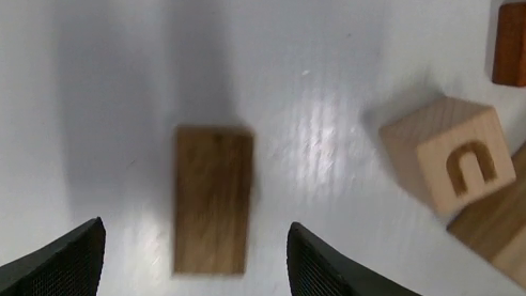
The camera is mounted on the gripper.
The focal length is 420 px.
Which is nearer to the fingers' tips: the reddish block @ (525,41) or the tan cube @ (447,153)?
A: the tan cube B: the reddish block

A

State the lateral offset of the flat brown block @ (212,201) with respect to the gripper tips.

right: 0.6 cm

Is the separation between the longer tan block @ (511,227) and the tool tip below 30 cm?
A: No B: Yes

B

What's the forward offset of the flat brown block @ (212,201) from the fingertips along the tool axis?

1.3 cm

